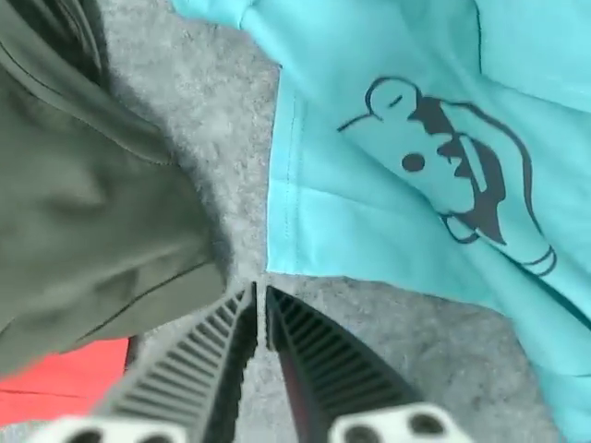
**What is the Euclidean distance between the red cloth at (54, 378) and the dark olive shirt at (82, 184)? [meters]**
0.111 m

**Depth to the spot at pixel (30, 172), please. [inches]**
7.4 in

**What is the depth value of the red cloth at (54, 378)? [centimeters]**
22.4 cm

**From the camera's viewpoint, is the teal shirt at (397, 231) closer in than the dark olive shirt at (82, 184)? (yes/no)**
no

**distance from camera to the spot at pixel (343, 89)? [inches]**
8.4 in

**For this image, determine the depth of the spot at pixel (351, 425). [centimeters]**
7.3 cm

